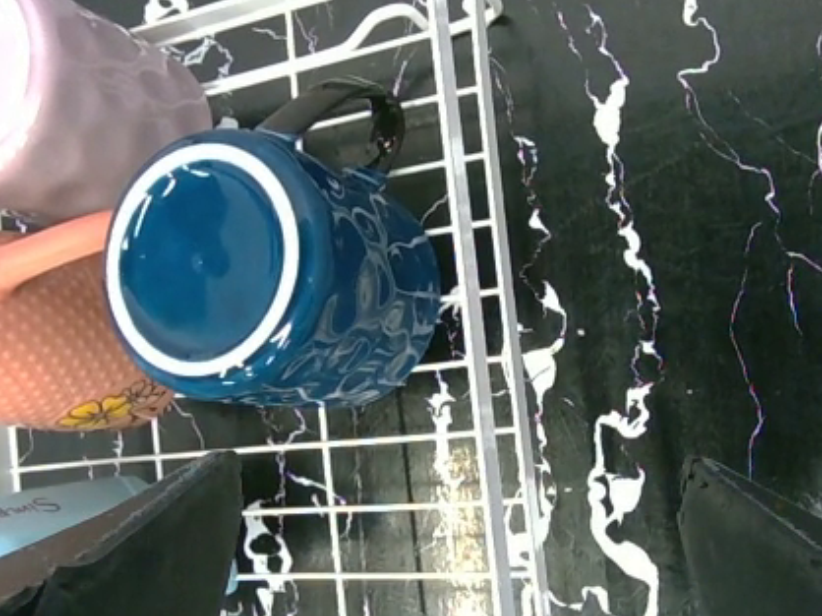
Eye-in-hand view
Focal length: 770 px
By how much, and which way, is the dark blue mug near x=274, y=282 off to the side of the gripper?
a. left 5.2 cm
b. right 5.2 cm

a

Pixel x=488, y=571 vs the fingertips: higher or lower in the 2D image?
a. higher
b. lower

b

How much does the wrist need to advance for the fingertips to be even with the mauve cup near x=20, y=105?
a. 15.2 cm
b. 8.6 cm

a

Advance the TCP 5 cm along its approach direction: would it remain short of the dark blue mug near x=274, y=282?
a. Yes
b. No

a

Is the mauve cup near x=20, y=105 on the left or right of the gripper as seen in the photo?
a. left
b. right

a

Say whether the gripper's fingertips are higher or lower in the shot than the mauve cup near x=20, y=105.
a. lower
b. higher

a

